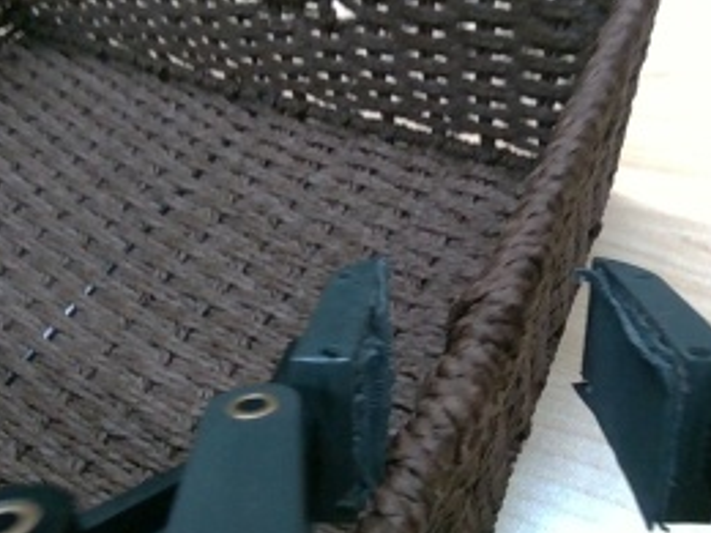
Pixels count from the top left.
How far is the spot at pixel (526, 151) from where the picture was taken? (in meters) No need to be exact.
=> In this image, the depth of the spot at pixel (526, 151) is roughly 0.25 m.
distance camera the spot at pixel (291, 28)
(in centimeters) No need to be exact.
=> The spot at pixel (291, 28) appears at a camera distance of 28 cm.
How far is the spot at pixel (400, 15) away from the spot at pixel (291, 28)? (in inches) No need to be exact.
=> The direct distance between the spot at pixel (400, 15) and the spot at pixel (291, 28) works out to 2 in.
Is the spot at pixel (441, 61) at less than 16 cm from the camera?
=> no
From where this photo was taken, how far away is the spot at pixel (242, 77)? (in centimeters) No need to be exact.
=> Relative to the camera, the spot at pixel (242, 77) sits at a depth of 31 cm.
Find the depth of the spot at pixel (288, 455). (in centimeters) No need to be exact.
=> The spot at pixel (288, 455) is at a depth of 6 cm.
